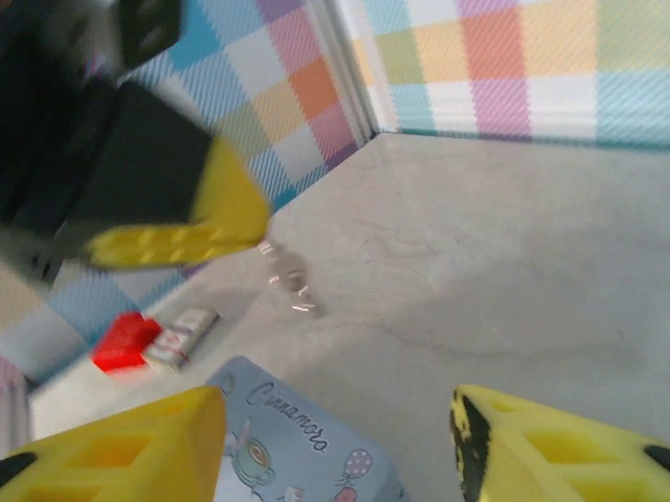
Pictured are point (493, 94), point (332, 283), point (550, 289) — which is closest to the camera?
point (550, 289)

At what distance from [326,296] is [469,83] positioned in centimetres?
39.9

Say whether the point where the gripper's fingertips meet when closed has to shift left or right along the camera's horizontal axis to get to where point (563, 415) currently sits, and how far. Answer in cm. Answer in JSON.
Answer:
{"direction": "right", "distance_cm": 4.1}

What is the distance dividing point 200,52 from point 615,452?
0.70m

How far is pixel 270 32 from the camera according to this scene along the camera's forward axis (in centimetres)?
68.8

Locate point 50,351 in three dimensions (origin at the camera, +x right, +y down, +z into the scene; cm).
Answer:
(-42.1, 15.0, 61.4)

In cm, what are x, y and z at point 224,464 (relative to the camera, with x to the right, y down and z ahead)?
(-6.9, 13.9, 26.7)

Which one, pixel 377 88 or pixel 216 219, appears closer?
pixel 216 219

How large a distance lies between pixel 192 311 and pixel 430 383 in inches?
12.59

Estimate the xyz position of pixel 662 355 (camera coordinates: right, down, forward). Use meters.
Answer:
(0.235, 0.073, 0.289)

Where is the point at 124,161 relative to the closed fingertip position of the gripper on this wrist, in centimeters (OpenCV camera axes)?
(-6.5, -6.3, 3.3)

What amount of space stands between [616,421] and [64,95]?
0.34 metres

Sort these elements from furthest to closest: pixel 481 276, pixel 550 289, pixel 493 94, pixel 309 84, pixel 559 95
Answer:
pixel 309 84 > pixel 493 94 > pixel 559 95 > pixel 481 276 > pixel 550 289

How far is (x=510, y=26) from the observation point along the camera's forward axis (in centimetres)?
52.1

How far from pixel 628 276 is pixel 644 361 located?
86mm

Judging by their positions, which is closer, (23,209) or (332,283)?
(23,209)

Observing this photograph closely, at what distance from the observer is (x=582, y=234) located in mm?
402

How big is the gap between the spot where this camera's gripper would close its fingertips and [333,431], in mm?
180

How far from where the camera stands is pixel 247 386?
0.31 metres

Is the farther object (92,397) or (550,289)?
(92,397)

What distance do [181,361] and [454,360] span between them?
305mm

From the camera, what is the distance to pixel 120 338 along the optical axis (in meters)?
0.52

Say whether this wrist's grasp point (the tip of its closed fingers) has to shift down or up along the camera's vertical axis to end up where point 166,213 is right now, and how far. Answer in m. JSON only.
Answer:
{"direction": "up", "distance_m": 0.047}

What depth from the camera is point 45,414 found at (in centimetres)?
50.8

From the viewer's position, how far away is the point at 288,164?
2.542 ft

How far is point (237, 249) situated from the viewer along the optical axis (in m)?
0.16

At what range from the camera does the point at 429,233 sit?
0.49 meters
